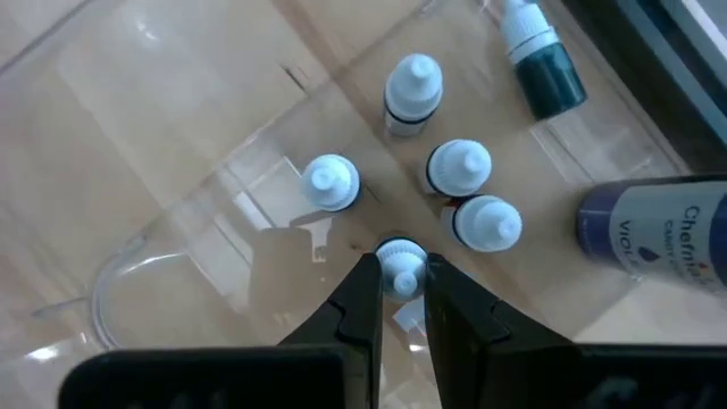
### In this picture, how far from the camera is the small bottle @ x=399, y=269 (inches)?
I'd estimate 4.0 in.

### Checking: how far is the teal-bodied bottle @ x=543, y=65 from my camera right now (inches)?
The teal-bodied bottle @ x=543, y=65 sits about 5.2 in away.

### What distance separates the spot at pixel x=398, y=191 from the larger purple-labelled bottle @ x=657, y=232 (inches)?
Around 3.4 in.

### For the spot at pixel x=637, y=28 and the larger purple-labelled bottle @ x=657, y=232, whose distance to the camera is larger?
It would be the spot at pixel x=637, y=28.

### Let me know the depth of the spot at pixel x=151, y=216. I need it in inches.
The depth is 6.0 in.

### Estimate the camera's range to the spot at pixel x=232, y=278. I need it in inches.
About 6.0 in from the camera.

